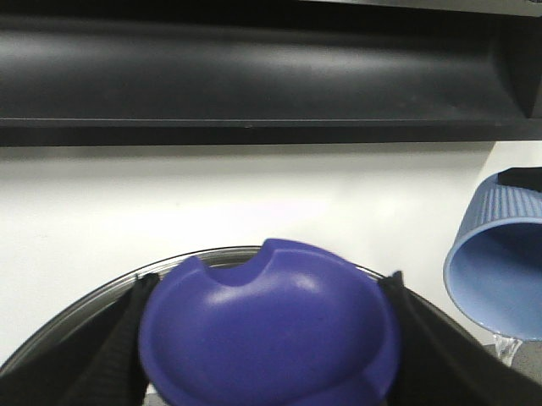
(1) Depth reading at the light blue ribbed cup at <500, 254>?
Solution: Looks like 286 millimetres.
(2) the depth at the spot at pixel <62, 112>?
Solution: 335 millimetres or so.
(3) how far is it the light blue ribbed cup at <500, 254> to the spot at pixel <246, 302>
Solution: The distance is about 256 millimetres.
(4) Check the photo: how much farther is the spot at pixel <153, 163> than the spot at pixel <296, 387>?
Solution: The spot at pixel <153, 163> is farther by 339 millimetres.
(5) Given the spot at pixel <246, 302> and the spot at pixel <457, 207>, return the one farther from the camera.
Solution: The farther one is the spot at pixel <457, 207>.
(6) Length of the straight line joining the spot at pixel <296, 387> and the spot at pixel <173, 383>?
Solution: That's roughly 21 millimetres.
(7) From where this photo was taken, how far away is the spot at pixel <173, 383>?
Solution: 71 millimetres, roughly.
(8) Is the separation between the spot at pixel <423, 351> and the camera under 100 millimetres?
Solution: yes
